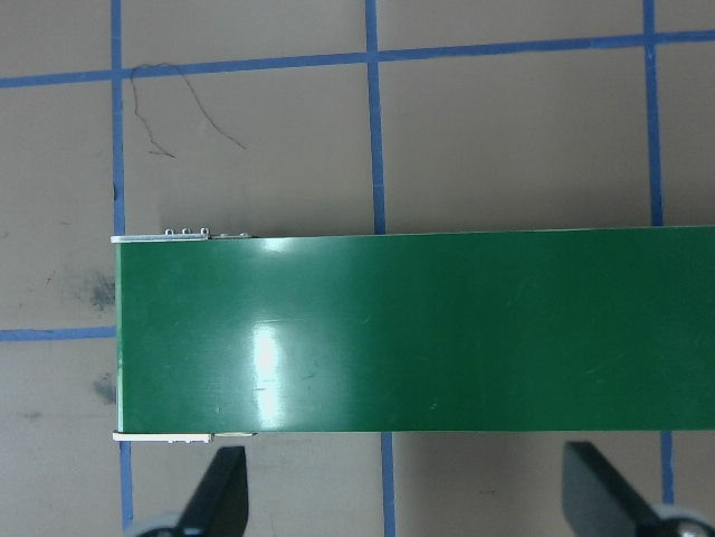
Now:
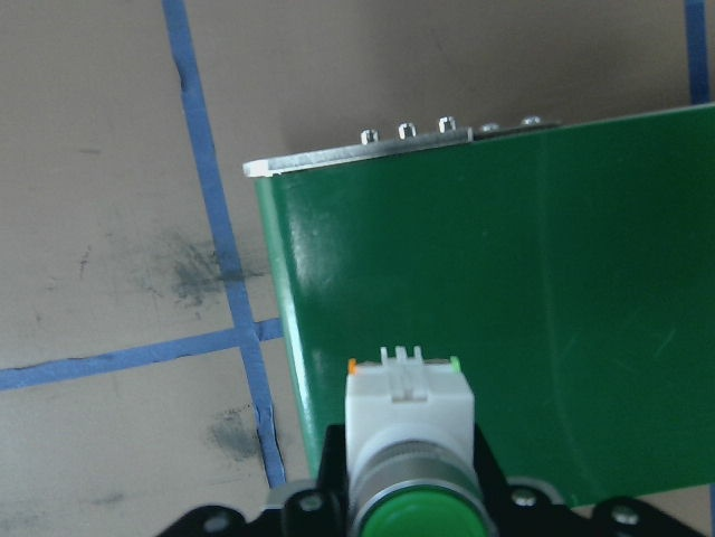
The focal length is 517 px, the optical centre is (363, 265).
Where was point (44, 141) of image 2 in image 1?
[44, 216]
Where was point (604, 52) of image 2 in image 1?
[330, 205]
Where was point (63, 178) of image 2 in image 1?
[49, 235]
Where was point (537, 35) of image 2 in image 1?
[295, 193]
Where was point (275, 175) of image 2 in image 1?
[122, 243]
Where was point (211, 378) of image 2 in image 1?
[100, 353]
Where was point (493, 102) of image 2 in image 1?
[268, 224]
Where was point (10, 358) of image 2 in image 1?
[1, 324]
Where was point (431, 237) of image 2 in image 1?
[187, 281]
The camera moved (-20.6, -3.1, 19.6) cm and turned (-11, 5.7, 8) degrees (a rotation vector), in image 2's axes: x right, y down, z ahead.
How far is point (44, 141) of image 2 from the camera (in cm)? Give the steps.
Match in image 1: (44, 216)
Lens distortion: small
Without the rotation = (44, 216) rotated by (11, -5.7, -8) degrees = (-55, 160)
Parallax in x = -55 - 44 = -99 px
Pixels from centre = -55 - 363 = -418 px
Depth = (focal length * move right - pixels from centre * move ahead) / parallax = (517 * (-20.6) - (-418) * 19.6) / (-99) = (-10650.2 - (-8192.8)) / (-99) = -2457.4 / (-99) = 24.8 cm
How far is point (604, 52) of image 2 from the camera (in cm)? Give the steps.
Match in image 1: (330, 205)
Lens distortion: small
Without the rotation = (330, 205) rotated by (11, -5.7, -8) degrees = (260, 109)
Parallax in x = 260 - 604 = -344 px
Pixels from centre = 260 - 363 = -103 px
Depth = (focal length * move right - pixels from centre * move ahead) / parallax = (517 * (-20.6) - (-103) * 19.6) / (-344) = (-10650.2 - (-2018.8)) / (-344) = -8631.4 / (-344) = 25.1 cm
